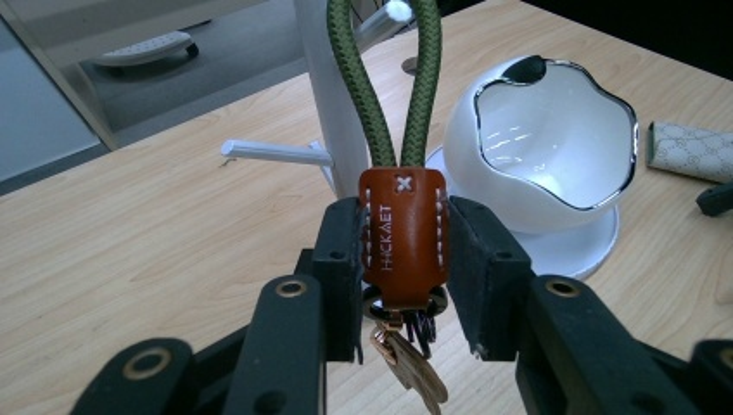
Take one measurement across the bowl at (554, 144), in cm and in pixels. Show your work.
Actual size ≈ 12.0 cm
Edges: (466, 92), (617, 198)
Size in the image = √((617 − 466)² + (198 − 92)²) = 184 px
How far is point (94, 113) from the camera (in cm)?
129.1
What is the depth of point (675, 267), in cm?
28.5
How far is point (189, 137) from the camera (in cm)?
41.7
